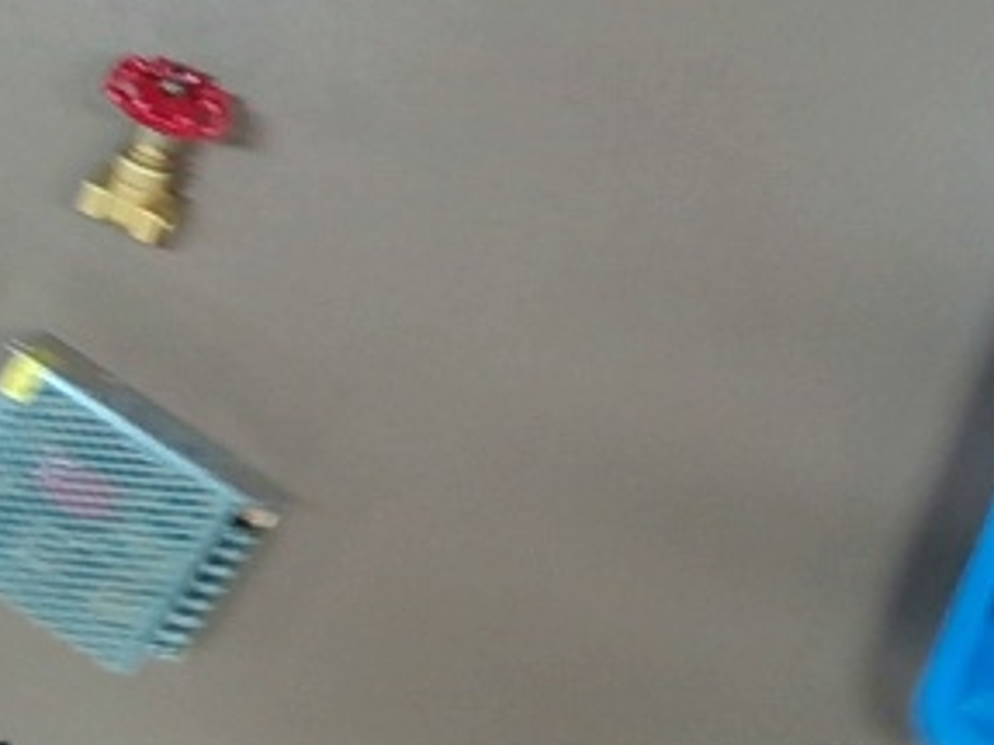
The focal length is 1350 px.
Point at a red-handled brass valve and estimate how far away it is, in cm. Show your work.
Pixel: (174, 98)
Edge pixels: (107, 224), (186, 66)
Size in pixels = sqrt((186 - 107)^2 + (224 - 66)^2) = 177 px
Actual size: about 7.5 cm
Depth = focal length * actual size / size in pixels = 1350 * 7.5 / 177 = 57.2 cm
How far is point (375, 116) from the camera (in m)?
0.576
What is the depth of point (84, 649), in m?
0.585
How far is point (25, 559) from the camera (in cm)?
57.7
